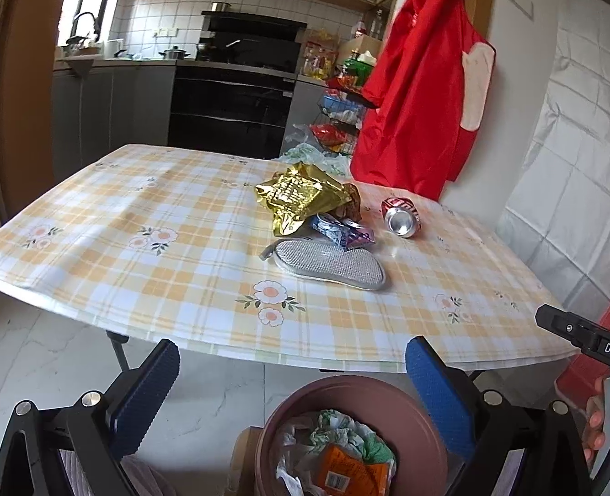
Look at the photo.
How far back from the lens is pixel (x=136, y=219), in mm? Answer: about 365 millimeters
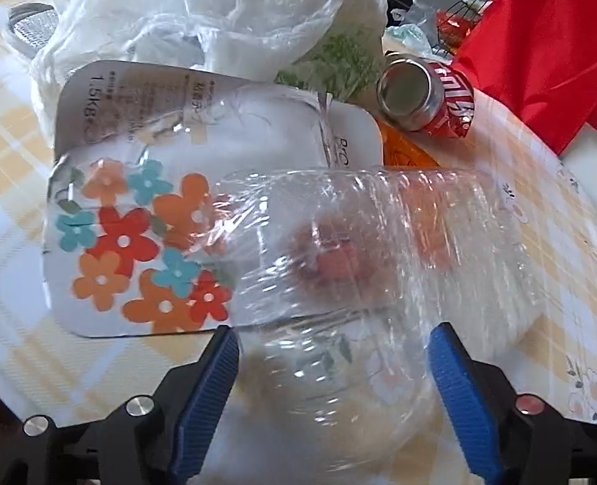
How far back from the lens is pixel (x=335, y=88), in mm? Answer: about 218 millimeters
